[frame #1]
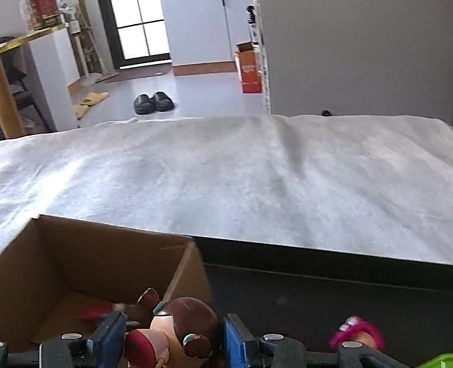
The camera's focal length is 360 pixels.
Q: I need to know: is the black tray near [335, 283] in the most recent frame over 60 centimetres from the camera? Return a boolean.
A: False
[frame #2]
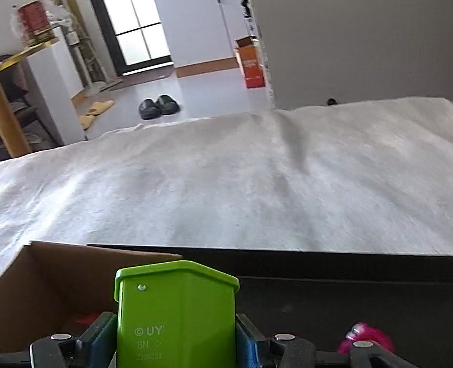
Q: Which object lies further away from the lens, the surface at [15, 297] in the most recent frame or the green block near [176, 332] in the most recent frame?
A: The surface at [15, 297] in the most recent frame.
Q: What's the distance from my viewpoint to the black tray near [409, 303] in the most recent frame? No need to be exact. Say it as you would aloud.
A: Twenty-seven centimetres.
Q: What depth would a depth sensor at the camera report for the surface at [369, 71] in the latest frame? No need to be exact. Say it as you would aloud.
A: One hundred forty-three centimetres.
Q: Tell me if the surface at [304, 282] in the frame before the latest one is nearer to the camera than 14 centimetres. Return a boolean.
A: False
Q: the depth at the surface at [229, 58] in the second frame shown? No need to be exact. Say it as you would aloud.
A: Two hundred sixty-four centimetres.
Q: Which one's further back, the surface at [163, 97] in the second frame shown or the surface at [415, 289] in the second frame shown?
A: The surface at [163, 97] in the second frame shown.
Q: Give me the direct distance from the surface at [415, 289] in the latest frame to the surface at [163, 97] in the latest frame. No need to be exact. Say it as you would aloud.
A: Two hundred centimetres.
